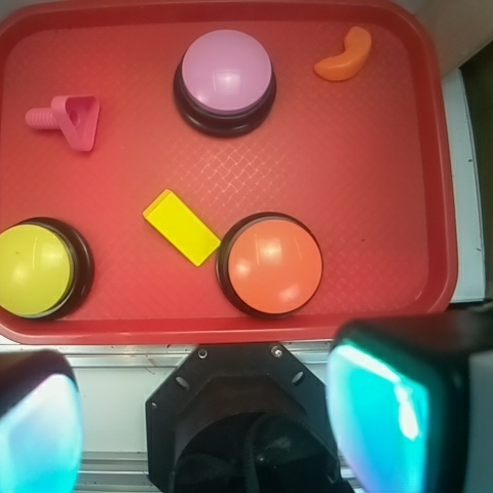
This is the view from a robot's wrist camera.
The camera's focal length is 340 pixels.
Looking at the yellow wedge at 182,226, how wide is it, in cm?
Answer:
Something like 3.2 cm.
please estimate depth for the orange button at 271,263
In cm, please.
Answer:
It's roughly 25.2 cm from the lens.
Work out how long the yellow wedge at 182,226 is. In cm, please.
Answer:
Maybe 6.6 cm.
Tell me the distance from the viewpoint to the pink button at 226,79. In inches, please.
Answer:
10.5 in from the camera.
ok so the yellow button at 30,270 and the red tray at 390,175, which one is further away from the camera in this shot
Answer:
The red tray is further away.
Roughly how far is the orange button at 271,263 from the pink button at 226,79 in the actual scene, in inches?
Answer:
They're about 5.9 in apart.
